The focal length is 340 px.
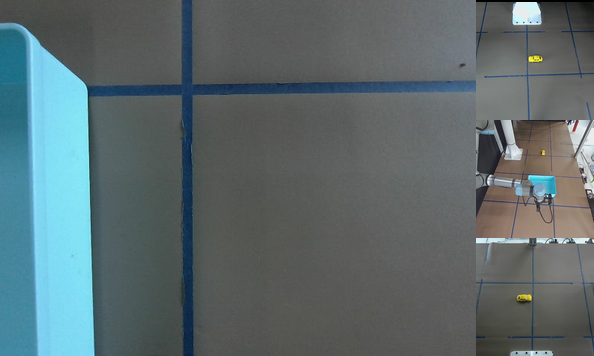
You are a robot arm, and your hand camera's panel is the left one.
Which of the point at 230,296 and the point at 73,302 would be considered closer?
the point at 73,302

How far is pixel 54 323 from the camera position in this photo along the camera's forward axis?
241 mm

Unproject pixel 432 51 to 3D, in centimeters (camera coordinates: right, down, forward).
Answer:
(18.4, -12.0, 32.6)

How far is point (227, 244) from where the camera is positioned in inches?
12.99

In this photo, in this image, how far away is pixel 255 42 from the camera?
32.9 cm

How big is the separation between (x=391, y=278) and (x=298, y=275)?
0.089 meters

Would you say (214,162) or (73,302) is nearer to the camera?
(73,302)

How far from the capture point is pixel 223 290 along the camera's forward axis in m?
0.330

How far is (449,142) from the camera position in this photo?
1.071ft

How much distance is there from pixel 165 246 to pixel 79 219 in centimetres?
8.1

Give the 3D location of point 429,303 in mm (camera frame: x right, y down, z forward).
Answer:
(182, 121, 327)

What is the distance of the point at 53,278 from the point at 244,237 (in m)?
0.162

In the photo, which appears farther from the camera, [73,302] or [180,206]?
[180,206]

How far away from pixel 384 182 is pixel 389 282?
9.5cm

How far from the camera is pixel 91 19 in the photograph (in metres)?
0.332

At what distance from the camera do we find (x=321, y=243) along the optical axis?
1.078 feet

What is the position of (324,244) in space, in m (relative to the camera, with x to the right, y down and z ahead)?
(0.082, 0.065, 0.328)

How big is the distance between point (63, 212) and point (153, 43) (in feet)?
0.585

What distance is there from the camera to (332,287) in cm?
32.8

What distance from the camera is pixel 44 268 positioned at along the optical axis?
0.231 meters

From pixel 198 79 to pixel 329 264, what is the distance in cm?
21.8
